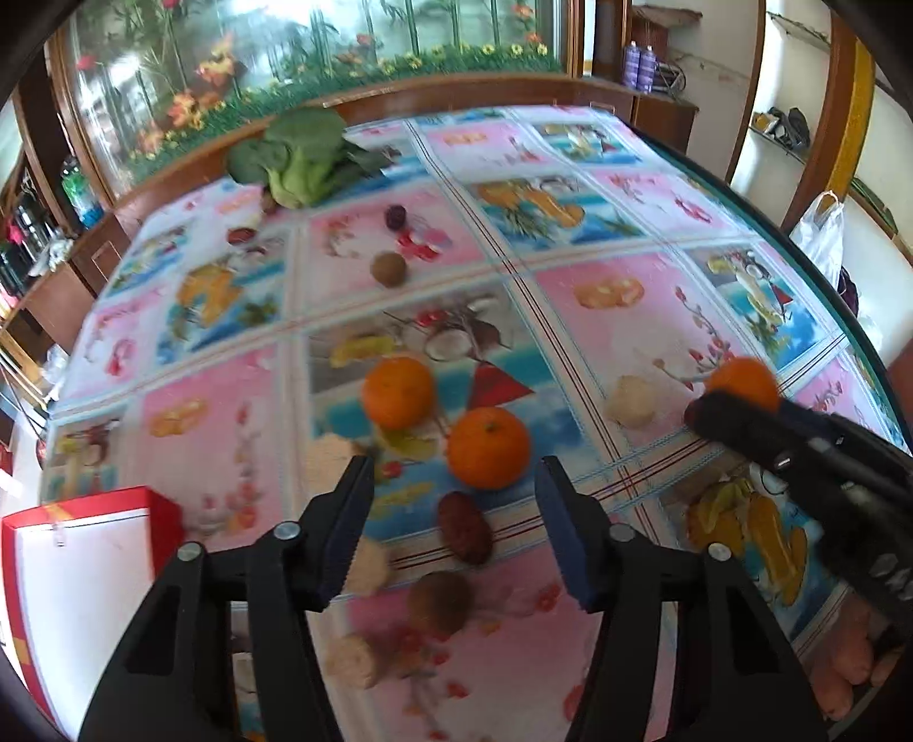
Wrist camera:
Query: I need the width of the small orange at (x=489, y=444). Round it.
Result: 3 cm or so.
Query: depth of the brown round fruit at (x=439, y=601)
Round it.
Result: The brown round fruit at (x=439, y=601) sits about 10 cm away.
